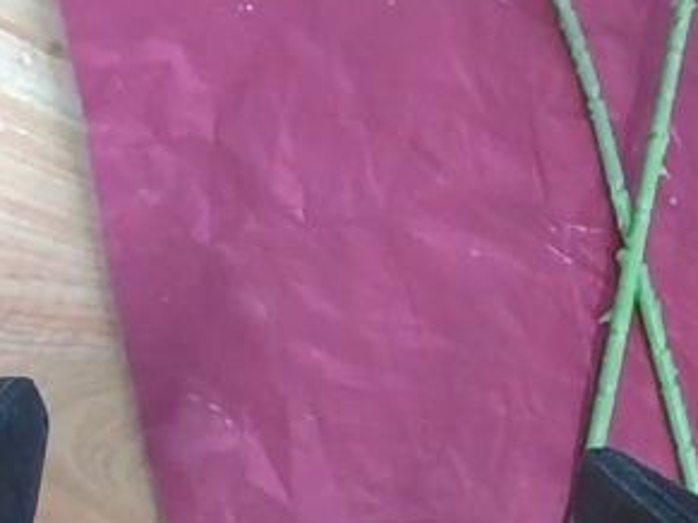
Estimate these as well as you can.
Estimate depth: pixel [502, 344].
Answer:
28.3 centimeters
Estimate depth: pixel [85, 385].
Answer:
24.0 centimeters
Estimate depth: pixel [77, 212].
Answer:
24.7 centimeters
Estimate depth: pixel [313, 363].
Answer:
26.1 centimeters
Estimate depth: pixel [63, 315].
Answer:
24.1 centimeters
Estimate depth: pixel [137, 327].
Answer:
24.6 centimeters
